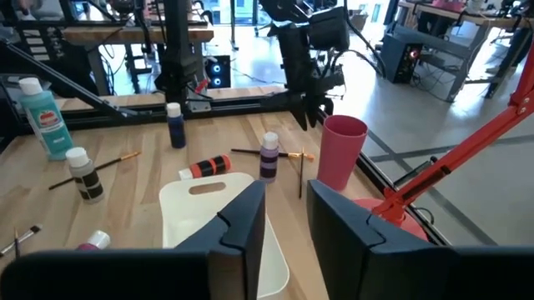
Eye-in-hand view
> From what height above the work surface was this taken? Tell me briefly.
It's 36.3 centimeters up.
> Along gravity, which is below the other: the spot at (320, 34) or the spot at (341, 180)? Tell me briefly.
It's the spot at (341, 180).
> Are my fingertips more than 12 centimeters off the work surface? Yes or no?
yes
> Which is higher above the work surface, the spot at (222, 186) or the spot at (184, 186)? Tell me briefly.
The spot at (184, 186) is higher.
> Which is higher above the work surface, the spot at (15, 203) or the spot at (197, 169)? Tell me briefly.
The spot at (197, 169) is higher.
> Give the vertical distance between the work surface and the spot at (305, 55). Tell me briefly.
Its height is 20.9 centimeters.
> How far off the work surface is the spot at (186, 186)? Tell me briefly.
It's 7.3 centimeters up.
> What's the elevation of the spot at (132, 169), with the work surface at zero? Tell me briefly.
It's 0.0 centimeters up.
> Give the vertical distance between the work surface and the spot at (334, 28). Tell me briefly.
It's 26.2 centimeters up.
